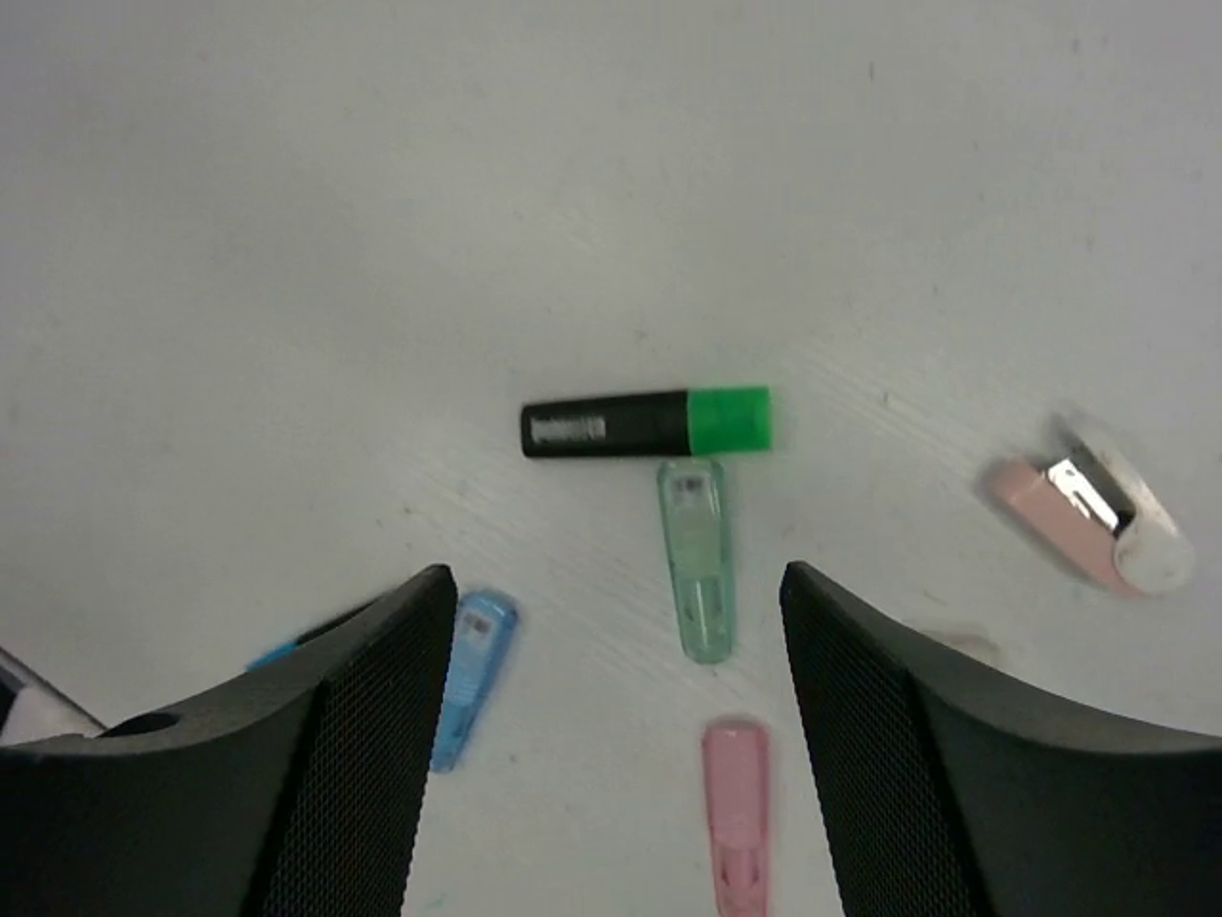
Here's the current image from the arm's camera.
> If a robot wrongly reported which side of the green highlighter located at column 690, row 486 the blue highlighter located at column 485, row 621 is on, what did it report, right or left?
right
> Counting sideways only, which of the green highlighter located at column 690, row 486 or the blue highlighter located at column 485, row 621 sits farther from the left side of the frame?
the green highlighter
